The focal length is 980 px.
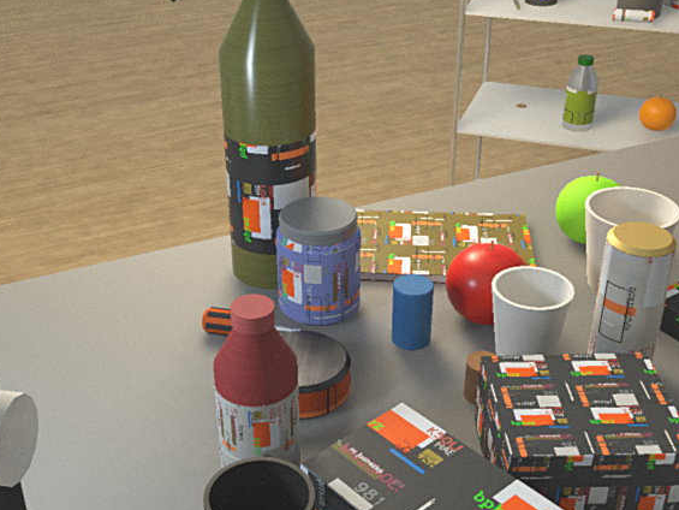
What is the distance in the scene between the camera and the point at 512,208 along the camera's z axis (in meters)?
1.11

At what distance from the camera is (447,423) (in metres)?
0.80

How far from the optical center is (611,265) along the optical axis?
79.2 cm

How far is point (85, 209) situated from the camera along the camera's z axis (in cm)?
274.9

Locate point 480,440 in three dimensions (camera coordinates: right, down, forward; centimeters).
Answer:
(11.0, 14.6, 77.3)

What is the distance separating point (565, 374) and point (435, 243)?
30.9 centimetres

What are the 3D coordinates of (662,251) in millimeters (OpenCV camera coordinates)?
(251, -2, 772)

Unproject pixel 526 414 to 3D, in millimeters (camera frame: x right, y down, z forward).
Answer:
(133, 114, 702)

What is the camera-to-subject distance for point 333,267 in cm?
87.7

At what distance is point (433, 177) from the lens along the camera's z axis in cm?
292.3

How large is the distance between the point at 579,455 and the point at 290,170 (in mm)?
383

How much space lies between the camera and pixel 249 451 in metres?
0.69

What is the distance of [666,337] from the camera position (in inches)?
35.46

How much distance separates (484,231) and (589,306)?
5.99 inches

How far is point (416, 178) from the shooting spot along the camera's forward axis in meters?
2.92
